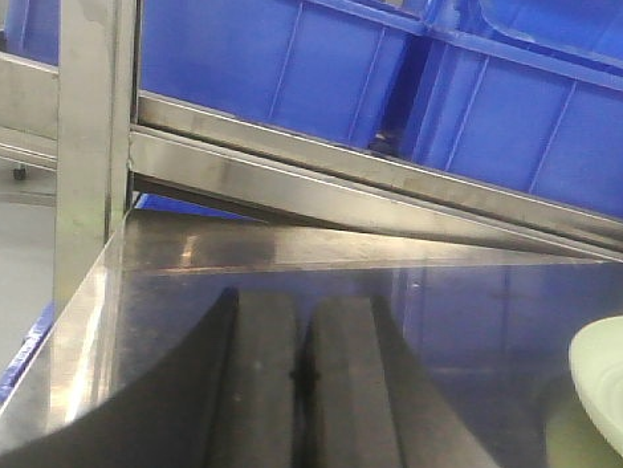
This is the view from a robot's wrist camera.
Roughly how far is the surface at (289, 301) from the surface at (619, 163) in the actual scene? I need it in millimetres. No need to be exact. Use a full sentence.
The direct distance between the surface at (289, 301) and the surface at (619, 163) works out to 720mm.
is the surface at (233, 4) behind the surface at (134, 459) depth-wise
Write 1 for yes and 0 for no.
1
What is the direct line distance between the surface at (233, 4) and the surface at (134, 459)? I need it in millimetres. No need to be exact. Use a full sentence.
Measured in 3D, the distance from the surface at (233, 4) to the surface at (134, 459) is 706mm.
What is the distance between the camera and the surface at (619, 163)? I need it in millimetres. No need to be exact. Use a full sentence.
Relative to the camera, the surface at (619, 163) sits at a depth of 737mm.
